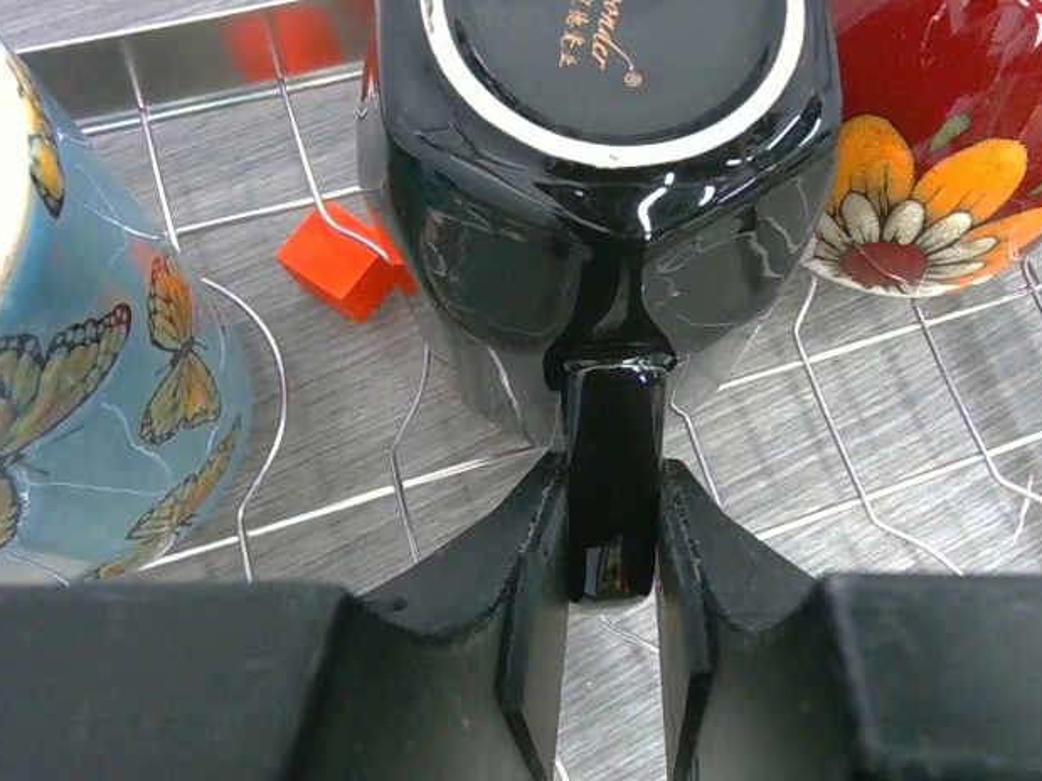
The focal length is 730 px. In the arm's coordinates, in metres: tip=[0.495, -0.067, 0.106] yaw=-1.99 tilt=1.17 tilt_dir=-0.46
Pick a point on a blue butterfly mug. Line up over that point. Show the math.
Blue butterfly mug: pixel (63, 361)
Where the gripper would land: (610, 468)
Gap right in the picture ≈ -0.076 m
Gap up in the picture ≈ 0.004 m
Picture right, in the arm's axes = (cos(yaw), sin(yaw)) = (cos(-1.99), sin(-1.99)) = (-0.407, -0.913)
Picture up, in the arm's axes = (-sin(yaw), cos(yaw)) = (0.913, -0.407)
Move = gap right * picture right + gap up * picture up = -0.076 * (-0.407, -0.913) + 0.004 * (0.913, -0.407) = (0.035, 0.068) m
Goal = tip + move = (0.495, -0.067) + (0.035, 0.068) = (0.530, 0.001) m
Length of the move = sqrt(0.035^2 + 0.068^2) = 0.076 m
Already lined up (within 0.02 m)? 0.076 >= 0.02, so no
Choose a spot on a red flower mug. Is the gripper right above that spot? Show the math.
Red flower mug: pixel (987, 125)
Where the gripper would land: (610, 468)
Gap right in the picture ≈ 0.076 m
Gap up in the picture ≈ 0.068 m
Picture right, in the arm's axes = (cos(yaw), sin(yaw)) = (cos(-1.99), sin(-1.99)) = (-0.407, -0.913)
Picture up, in the arm's axes = (-sin(yaw), cos(yaw)) = (0.913, -0.407)
Move = gap right * picture right + gap up * picture up = 0.076 * (-0.407, -0.913) + 0.068 * (0.913, -0.407) = (0.031, -0.097) m
Goal = tip + move = (0.495, -0.067) + (0.031, -0.097) = (0.526, -0.164) m
Length of the move = sqrt(0.031^2 + (-0.097)^2) = 0.102 m
Lined up (within 0.02 m)? 0.102 >= 0.02, so no
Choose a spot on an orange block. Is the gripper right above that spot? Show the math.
Orange block: pixel (345, 260)
Where the gripper would land: (610, 468)
Gap right in the picture ≈ -0.075 m
Gap up in the picture ≈ 0.073 m
Picture right, in the arm's axes = (cos(yaw), sin(yaw)) = (cos(-1.99), sin(-1.99)) = (-0.407, -0.913)
Picture up, in the arm's axes = (-sin(yaw), cos(yaw)) = (0.913, -0.407)
Move = gap right * picture right + gap up * picture up = -0.075 * (-0.407, -0.913) + 0.073 * (0.913, -0.407) = (0.097, 0.039) m
Goal = tip + move = (0.495, -0.067) + (0.097, 0.039) = (0.592, -0.028) m
Length of the move = sqrt(0.097^2 + 0.039^2) = 0.105 m
Lined up (within 0.02 m)? 0.105 >= 0.02, so no
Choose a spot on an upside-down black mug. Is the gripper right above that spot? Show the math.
Upside-down black mug: pixel (608, 142)
Where the gripper would land: (610, 468)
Gap right in the picture ≈ -0.005 m
Gap up in the picture ≈ 0.034 m
Picture right, in the arm's axes = (cos(yaw), sin(yaw)) = (cos(-1.99), sin(-1.99)) = (-0.407, -0.913)
Picture up, in the arm's axes = (-sin(yaw), cos(yaw)) = (0.913, -0.407)
Move = gap right * picture right + gap up * picture up = -0.005 * (-0.407, -0.913) + 0.034 * (0.913, -0.407) = (0.033, -0.009) m
Goal = tip + move = (0.495, -0.067) + (0.033, -0.009) = (0.528, -0.076) m
Length of the move = sqrt(0.033^2 + (-0.009)^2) = 0.034 m
Lined up (within 0.02 m)? 0.034 >= 0.02, so no
